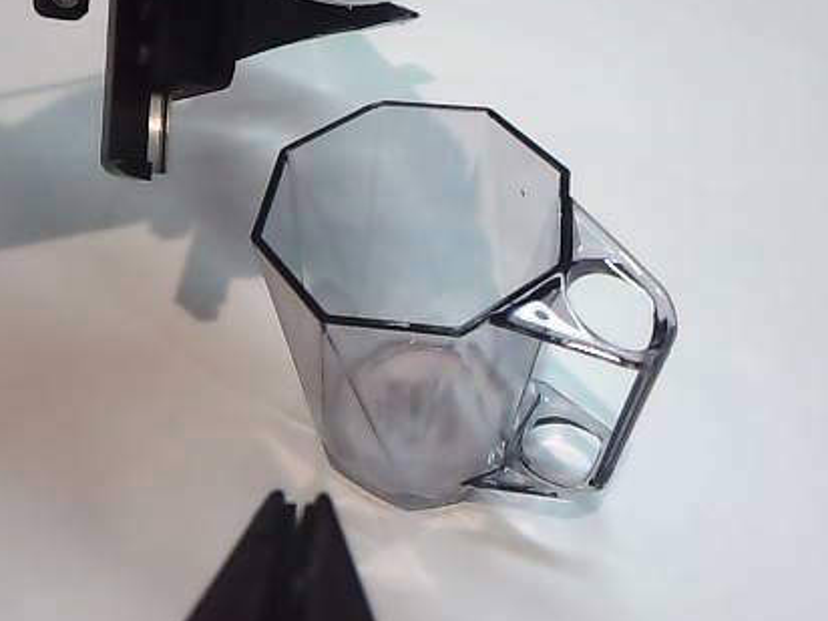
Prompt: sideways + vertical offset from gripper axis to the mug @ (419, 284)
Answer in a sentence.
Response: The gripper should go 0.6 in right and 4.0 in down.

